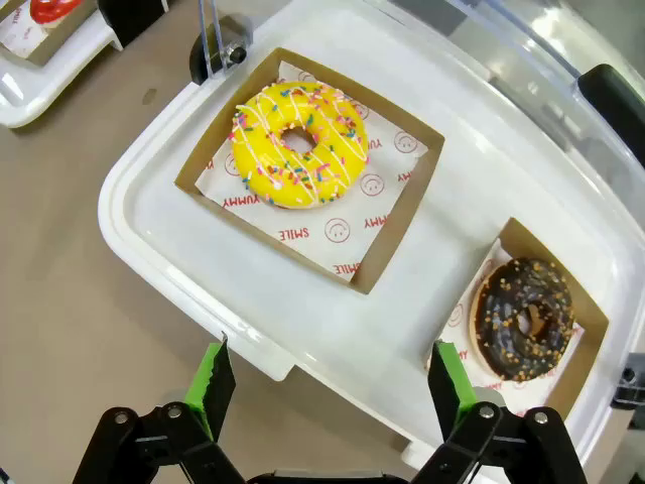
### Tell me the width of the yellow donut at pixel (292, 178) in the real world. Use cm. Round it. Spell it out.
Nine centimetres.

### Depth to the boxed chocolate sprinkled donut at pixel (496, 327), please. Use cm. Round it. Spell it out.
Twenty-three centimetres.

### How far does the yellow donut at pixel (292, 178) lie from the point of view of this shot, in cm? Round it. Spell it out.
Twenty-two centimetres.

